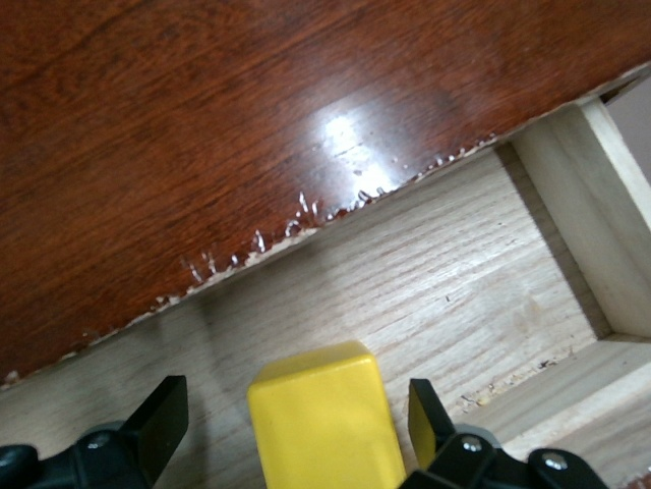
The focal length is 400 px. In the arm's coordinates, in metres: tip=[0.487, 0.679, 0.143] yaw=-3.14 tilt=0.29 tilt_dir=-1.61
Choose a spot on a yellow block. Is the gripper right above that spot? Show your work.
Yellow block: at (323, 428)
Where the gripper would land: (302, 389)
Gap right in the image ≈ 0.009 m
Gap up in the image ≈ -0.010 m
Image right, in the arm's axes = (cos(yaw), sin(yaw)) = (cos(-3.14), sin(-3.14)) = (-1.000, -0.002)
Image up, in the arm's axes = (-sin(yaw), cos(yaw)) = (0.002, -1.000)
Move = gap right * image right + gap up * image up = 0.009 * (-1.000, -0.002) + (-0.010) * (0.002, -1.000) = (-0.009, 0.010) m
New position = tip + move = (0.487, 0.679) + (-0.009, 0.010) = (0.478, 0.689) m
Length of the move = sqrt((-0.009)^2 + 0.010^2) = 0.013 m
Lined up (within 0.02 m)? 0.013 < 0.02, so yes
